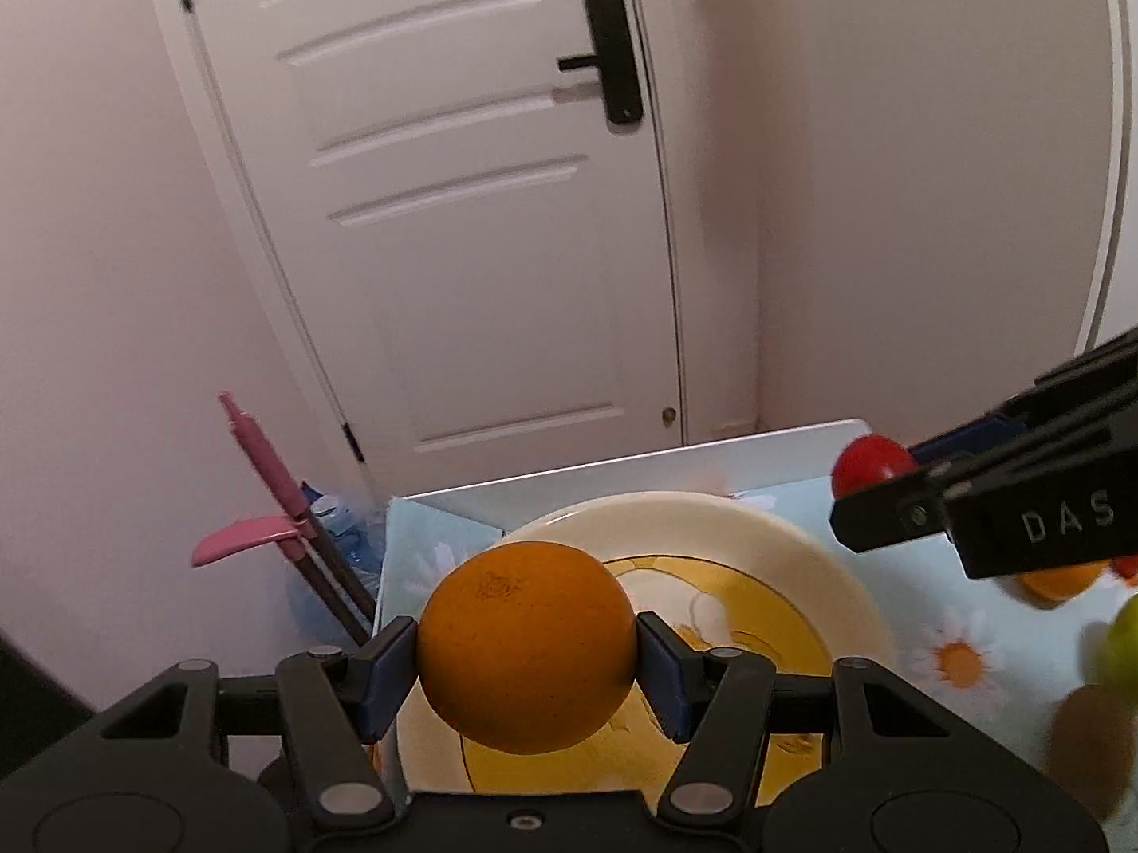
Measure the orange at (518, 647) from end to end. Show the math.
Physical span ≈ 5.1 cm
Endpoints: (416, 647), (636, 647)
Span in pixels = 636 − 416 = 220 px
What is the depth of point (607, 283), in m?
1.127
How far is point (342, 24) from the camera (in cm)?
75.3
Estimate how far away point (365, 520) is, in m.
0.867
